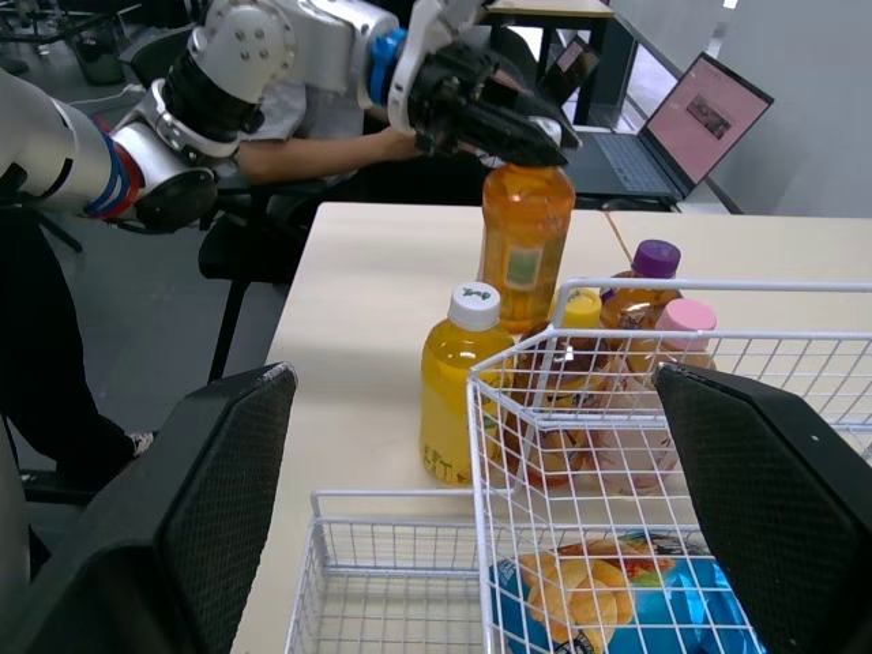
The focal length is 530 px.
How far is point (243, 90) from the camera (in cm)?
34.9
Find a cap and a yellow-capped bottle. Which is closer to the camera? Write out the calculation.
Cap: at (656, 259), depth: about 35.0 cm
Yellow-capped bottle: at (470, 334), depth: about 31.4 cm
Comparison: 31.4 < 35.0
Closer: yellow-capped bottle
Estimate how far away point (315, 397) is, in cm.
44.5
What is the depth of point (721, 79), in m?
1.015
